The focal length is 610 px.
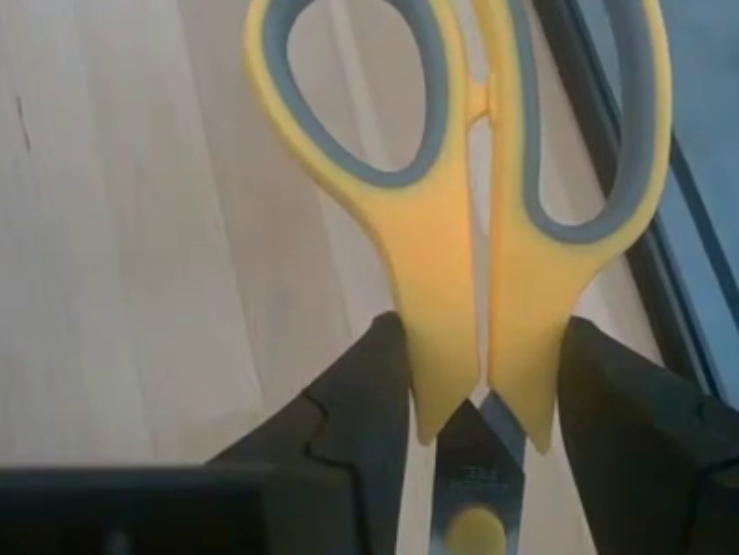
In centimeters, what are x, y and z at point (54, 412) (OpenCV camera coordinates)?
(-12.1, 5.2, 24.4)

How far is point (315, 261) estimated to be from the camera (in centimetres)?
30.2

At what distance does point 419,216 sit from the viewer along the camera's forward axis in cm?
10.6

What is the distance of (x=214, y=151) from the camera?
29.9 centimetres

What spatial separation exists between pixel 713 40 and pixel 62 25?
2307 millimetres

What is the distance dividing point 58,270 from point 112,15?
13.0 cm

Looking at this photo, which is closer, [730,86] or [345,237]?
[345,237]

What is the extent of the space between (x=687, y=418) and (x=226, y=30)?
312 mm

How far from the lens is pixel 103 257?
0.873 ft

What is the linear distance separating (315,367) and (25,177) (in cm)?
14.8

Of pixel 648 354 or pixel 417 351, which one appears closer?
pixel 417 351

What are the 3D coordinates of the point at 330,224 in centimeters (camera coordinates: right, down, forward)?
(-1.9, -2.7, 31.1)

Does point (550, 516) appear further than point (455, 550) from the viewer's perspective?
Yes

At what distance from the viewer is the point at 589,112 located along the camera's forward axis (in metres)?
0.391

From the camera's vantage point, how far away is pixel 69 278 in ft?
0.851

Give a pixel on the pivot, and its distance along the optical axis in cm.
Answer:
(470,531), 10.6 cm

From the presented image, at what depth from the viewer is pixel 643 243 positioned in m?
0.373

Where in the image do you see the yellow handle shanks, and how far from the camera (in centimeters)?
(453, 341), 10.7 centimeters

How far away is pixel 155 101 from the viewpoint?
0.295 meters
